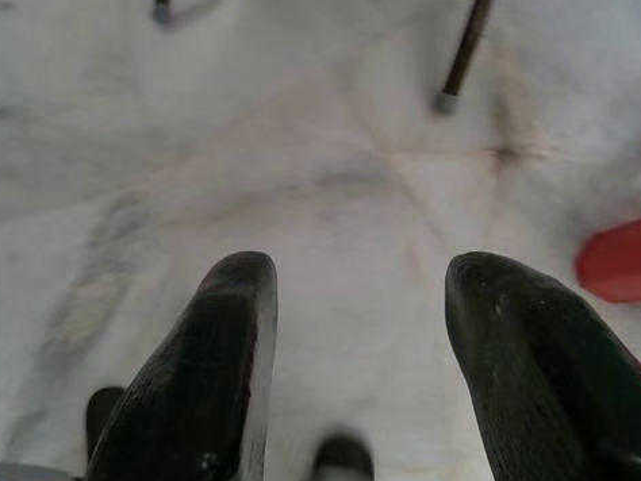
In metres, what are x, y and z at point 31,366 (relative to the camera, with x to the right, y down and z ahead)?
(-0.374, 0.164, 0.678)

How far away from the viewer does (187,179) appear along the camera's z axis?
713 mm

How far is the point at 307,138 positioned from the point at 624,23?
1.391 ft

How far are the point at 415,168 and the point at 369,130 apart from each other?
0.256 ft

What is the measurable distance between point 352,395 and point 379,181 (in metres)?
0.26

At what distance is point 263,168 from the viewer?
0.71 meters

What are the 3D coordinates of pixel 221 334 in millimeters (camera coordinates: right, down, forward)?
(-12, 11, 66)

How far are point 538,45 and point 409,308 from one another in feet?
1.24

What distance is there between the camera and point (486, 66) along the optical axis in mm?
711

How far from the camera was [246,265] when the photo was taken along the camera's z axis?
9.1cm

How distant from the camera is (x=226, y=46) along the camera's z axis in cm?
77.2

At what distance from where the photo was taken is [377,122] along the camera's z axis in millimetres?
712

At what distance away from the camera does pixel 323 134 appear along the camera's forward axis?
2.348 feet

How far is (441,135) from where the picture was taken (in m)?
0.70

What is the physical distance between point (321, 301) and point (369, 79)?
305mm

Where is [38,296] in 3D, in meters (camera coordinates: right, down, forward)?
(-0.375, 0.075, 0.695)

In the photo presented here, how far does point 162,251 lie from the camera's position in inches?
27.24

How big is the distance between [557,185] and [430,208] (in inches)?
6.10
